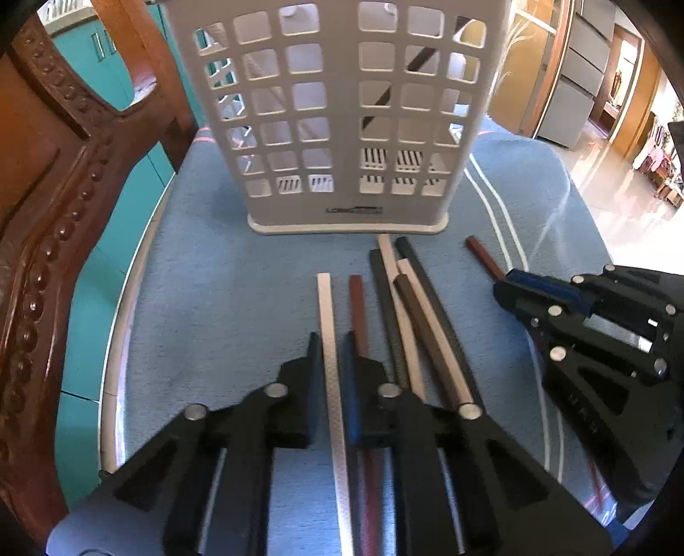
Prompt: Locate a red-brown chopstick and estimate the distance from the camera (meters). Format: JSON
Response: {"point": [357, 308], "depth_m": 0.13}

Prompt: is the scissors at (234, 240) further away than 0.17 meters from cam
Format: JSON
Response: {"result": null}

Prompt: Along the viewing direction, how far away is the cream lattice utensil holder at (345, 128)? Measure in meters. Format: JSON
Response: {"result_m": 0.10}

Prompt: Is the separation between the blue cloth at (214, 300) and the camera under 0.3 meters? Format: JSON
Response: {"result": true}

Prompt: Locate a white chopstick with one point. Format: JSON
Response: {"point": [326, 308]}

